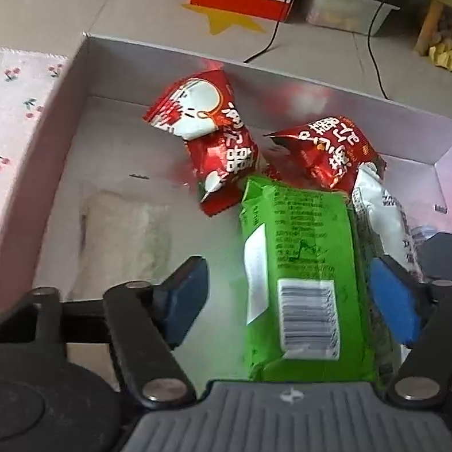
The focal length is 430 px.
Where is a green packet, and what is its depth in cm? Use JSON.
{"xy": [308, 306], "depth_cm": 15.0}
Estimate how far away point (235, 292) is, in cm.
19.2
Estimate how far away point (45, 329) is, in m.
0.069
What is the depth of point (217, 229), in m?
0.210
